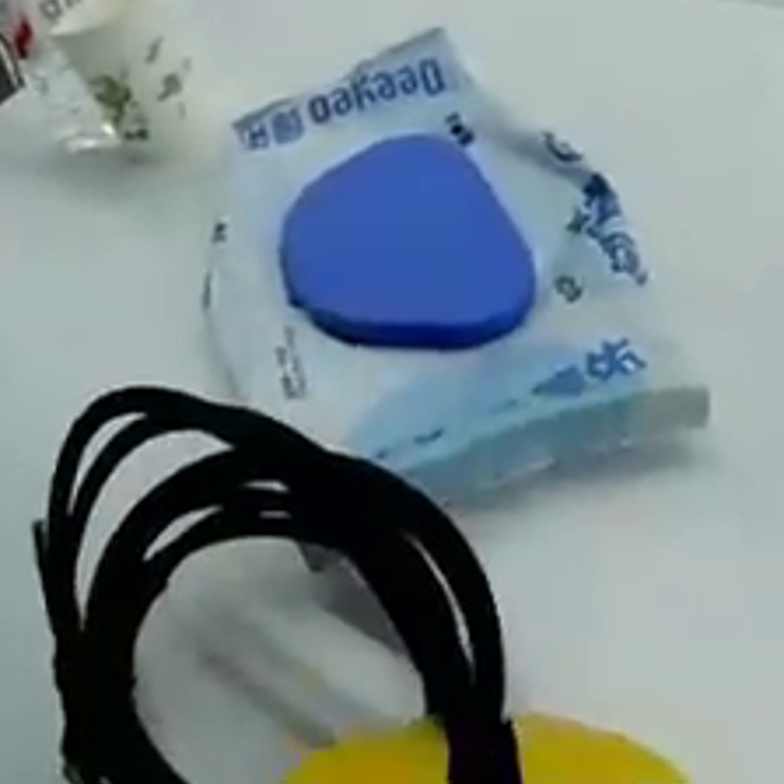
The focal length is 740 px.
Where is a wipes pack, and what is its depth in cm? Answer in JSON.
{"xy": [551, 365], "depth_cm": 18.8}
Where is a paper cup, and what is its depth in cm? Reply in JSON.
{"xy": [124, 40], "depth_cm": 27.3}
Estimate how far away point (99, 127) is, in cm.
35.7
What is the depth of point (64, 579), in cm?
14.2
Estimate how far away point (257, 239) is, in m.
0.247
